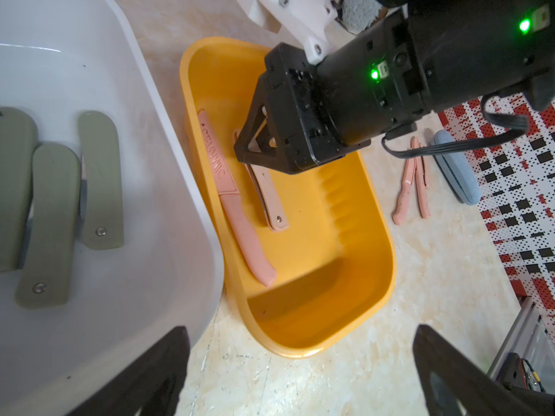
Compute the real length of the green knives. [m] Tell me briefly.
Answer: Maybe 0.099 metres.
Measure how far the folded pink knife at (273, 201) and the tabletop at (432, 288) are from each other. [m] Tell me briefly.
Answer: approx 0.287 metres
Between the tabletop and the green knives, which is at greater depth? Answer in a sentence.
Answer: I think the tabletop.
